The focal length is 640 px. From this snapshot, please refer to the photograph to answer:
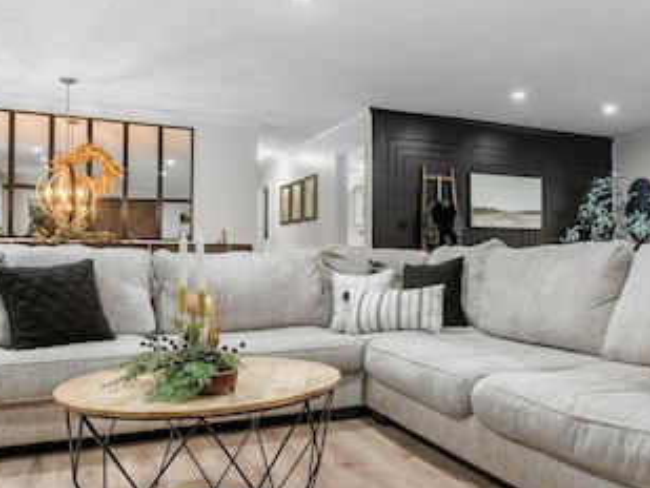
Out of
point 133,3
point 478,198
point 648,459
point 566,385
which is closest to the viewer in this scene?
point 648,459

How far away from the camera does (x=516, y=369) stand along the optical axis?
94.4 inches

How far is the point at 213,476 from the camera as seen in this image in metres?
2.59

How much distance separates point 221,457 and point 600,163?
6.51 m

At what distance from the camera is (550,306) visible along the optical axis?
115 inches

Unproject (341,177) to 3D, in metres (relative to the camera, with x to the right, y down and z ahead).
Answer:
(0.23, -0.79, 7.61)

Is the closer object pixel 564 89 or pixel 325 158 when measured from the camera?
pixel 564 89

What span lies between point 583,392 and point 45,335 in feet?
7.67

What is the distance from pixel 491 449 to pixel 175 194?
5.91 m

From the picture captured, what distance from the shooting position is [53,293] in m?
3.16

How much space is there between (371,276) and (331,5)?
1.66 meters

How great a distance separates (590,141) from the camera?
7.62m

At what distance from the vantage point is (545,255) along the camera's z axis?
3.13m

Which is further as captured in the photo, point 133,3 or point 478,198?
point 478,198

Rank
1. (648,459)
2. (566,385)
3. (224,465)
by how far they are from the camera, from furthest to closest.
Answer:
(224,465) > (566,385) > (648,459)

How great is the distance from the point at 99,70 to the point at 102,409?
445 centimetres

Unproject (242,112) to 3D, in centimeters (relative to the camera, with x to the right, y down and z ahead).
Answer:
(-84, -141, 704)

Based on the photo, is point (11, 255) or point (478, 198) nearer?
point (11, 255)

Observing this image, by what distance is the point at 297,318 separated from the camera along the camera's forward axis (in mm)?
3858

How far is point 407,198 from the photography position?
671cm

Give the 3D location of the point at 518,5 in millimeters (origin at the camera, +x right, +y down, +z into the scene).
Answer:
(1186, -1453, 3762)

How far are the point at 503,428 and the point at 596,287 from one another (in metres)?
0.96

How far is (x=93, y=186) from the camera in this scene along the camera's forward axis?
6355 millimetres
